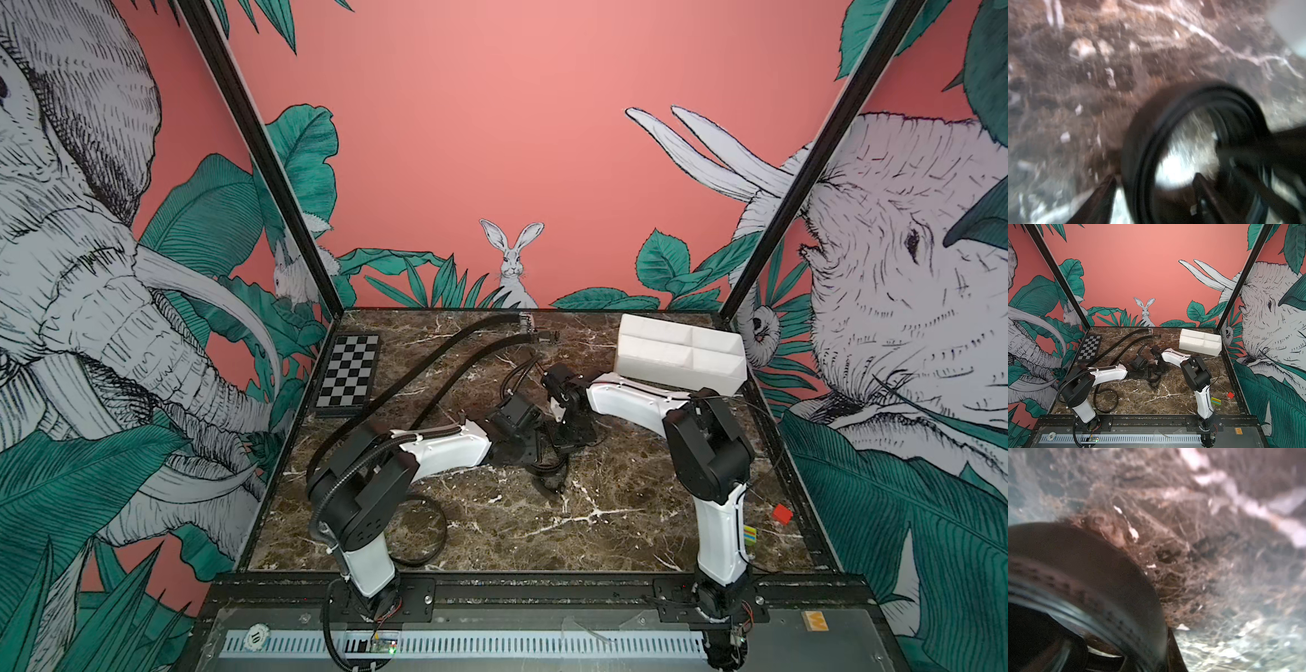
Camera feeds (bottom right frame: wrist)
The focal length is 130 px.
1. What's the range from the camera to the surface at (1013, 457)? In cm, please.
5.9 cm
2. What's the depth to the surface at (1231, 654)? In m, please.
0.096 m
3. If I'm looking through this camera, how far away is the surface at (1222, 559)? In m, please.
0.067 m
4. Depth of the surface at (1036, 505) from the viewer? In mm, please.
67 mm
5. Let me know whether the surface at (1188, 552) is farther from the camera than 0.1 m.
no
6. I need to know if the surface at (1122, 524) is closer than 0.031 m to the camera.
no
